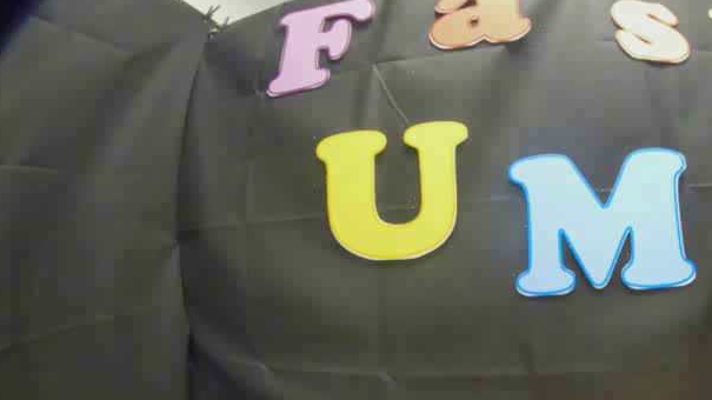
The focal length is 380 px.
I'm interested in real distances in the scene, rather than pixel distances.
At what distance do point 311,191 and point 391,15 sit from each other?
0.484 meters

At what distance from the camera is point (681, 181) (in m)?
0.505

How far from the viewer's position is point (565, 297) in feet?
1.855

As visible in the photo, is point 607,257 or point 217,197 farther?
point 217,197

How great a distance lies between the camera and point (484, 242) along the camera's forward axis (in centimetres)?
63.0

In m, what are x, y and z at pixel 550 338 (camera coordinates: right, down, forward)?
(0.337, 0.281, 0.561)

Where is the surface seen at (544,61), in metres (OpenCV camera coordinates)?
(0.341, -0.331, 0.641)

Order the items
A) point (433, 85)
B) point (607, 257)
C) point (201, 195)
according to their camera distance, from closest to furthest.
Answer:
point (607, 257) < point (433, 85) < point (201, 195)

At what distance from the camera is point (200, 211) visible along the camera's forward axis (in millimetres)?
865

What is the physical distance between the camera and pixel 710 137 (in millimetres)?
494

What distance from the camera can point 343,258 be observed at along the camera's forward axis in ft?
2.364

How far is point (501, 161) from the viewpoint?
63.4cm

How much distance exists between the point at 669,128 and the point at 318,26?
837mm

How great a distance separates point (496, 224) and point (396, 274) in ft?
0.694

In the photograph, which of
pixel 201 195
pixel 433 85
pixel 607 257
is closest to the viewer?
pixel 607 257

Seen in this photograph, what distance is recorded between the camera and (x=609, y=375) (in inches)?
19.81

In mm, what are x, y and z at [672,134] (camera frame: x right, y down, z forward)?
(580, -178, 527)

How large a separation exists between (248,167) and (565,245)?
26.94 inches

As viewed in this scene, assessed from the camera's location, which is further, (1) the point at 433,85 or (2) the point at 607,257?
(1) the point at 433,85

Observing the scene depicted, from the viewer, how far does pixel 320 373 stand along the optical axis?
700mm

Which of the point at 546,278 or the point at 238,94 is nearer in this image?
the point at 546,278

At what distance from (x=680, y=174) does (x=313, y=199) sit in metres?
0.724

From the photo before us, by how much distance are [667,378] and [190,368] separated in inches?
43.43
